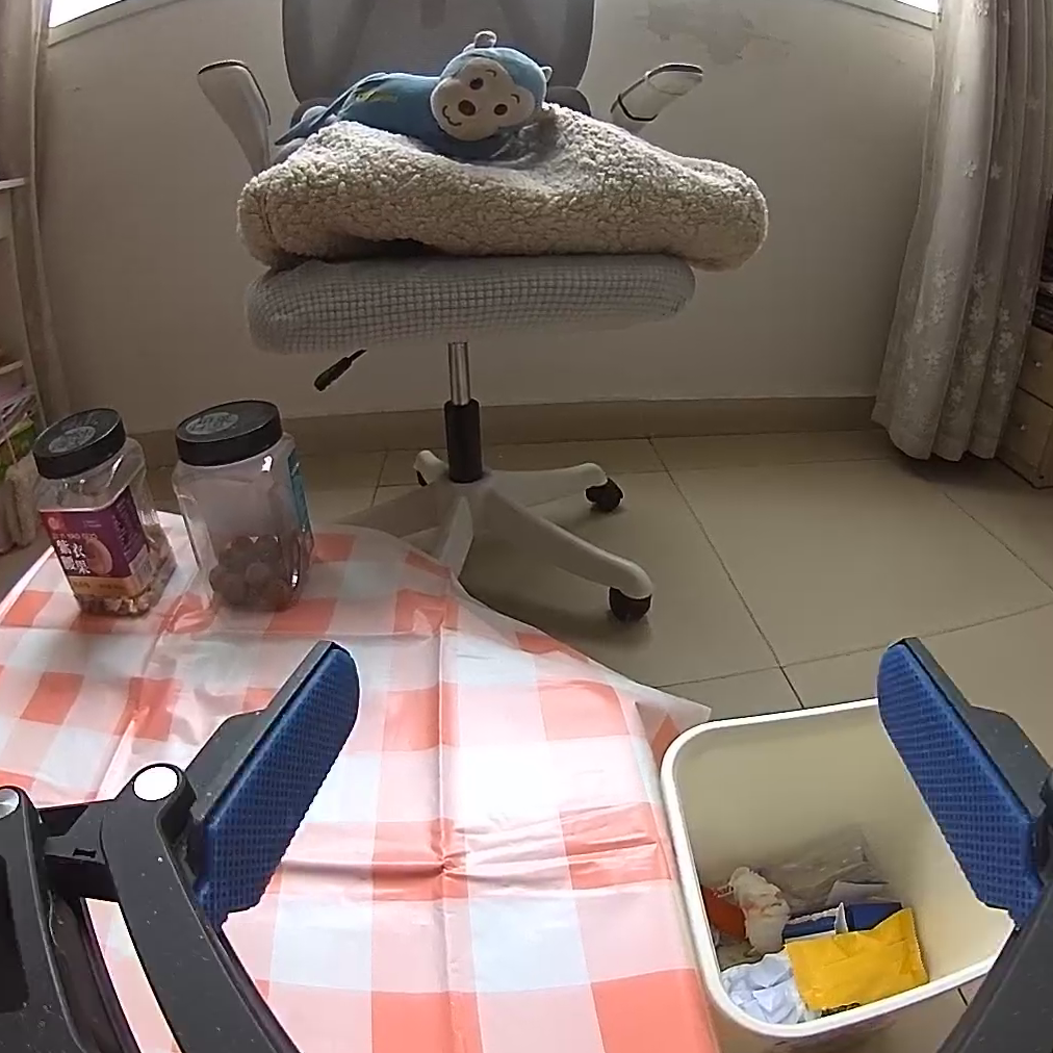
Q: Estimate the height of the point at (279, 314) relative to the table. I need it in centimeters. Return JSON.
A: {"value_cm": 22.1}
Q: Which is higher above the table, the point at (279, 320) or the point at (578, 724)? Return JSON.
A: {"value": "point at (279, 320)"}
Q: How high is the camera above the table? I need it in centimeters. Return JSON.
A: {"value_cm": 33.7}
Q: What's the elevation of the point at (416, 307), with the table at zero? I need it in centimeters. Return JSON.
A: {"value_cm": 21.6}
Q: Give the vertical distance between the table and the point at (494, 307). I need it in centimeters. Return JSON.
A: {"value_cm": 20.9}
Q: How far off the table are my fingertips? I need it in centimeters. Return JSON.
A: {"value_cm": 24.6}
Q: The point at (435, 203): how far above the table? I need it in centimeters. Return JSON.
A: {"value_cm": 30.6}
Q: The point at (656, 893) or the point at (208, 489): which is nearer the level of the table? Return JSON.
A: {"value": "point at (656, 893)"}
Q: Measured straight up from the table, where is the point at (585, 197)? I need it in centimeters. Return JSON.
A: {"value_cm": 30.9}
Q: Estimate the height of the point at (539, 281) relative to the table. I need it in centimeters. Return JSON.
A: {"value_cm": 23.1}
